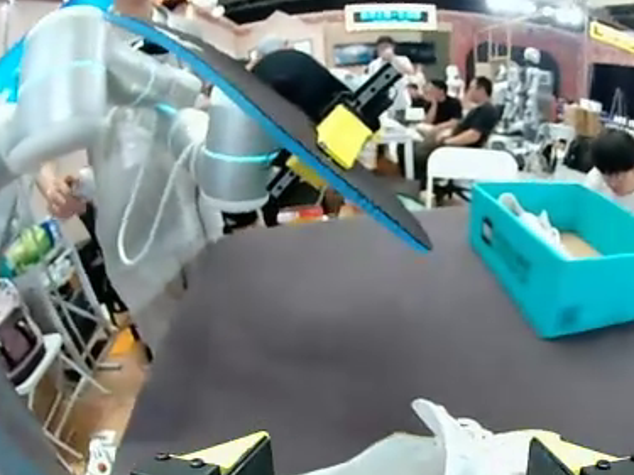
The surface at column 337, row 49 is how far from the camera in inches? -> 228.4 in.
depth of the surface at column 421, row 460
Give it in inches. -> 9.3 in.
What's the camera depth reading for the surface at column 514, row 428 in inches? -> 12.5 in.
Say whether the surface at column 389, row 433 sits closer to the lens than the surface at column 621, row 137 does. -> Yes.
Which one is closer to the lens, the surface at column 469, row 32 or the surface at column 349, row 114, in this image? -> The surface at column 349, row 114.
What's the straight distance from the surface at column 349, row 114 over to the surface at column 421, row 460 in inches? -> 10.3 in.
